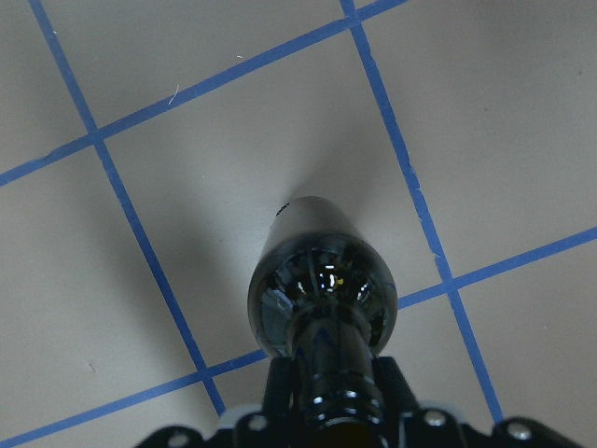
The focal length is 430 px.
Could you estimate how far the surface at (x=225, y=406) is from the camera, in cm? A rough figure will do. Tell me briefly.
The distance between the lens and the surface at (x=225, y=406) is 41cm.

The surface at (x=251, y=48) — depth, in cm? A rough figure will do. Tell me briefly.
The z-distance from the camera to the surface at (x=251, y=48) is 36cm.

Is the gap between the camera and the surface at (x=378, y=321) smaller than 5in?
No

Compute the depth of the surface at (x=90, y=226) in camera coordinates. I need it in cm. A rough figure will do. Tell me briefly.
Measured from the camera, the surface at (x=90, y=226) is 39cm away.

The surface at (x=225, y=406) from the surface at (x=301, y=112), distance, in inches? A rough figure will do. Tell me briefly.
Measured point to point, the surface at (x=225, y=406) and the surface at (x=301, y=112) are 11in apart.

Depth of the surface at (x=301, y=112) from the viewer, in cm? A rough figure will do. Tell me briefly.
The surface at (x=301, y=112) has a depth from the camera of 36cm.

